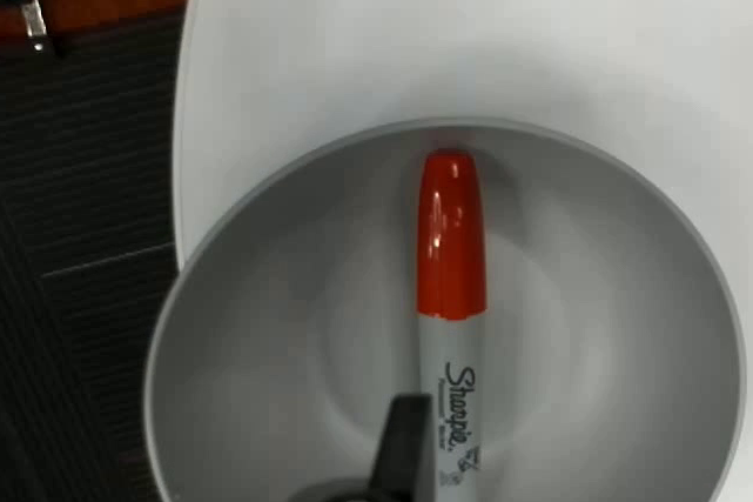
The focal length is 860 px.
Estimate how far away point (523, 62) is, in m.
0.28
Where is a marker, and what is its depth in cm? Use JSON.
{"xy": [450, 214], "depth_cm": 25.9}
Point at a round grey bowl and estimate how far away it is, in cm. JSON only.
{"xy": [283, 347], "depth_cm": 28.1}
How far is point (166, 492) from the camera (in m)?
0.24
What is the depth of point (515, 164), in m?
0.26
